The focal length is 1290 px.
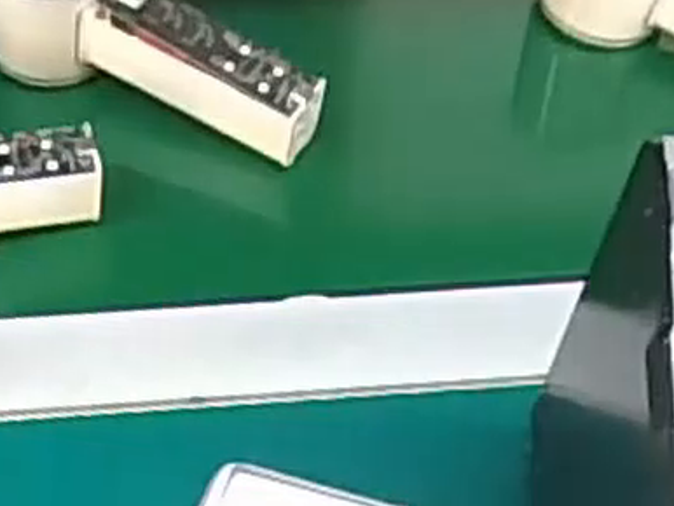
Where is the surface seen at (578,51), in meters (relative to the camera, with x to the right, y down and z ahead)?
(0.106, -0.089, 0.597)

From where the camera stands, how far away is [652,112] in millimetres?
596

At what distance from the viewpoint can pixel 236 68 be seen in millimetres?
504

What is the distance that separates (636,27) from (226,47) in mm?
183

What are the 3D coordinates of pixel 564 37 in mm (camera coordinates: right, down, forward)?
(99, -95, 596)

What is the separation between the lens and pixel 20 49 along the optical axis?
530 millimetres

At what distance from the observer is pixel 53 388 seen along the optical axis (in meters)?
0.434

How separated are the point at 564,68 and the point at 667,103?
0.048 metres

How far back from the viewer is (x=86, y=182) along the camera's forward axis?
47.4 cm

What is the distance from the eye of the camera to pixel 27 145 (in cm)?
47.5

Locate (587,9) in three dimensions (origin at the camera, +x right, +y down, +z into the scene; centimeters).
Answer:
(10.6, -10.4, 58.0)

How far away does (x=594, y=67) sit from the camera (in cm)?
59.7

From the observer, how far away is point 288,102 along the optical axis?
1.639 feet

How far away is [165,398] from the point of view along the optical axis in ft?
1.439
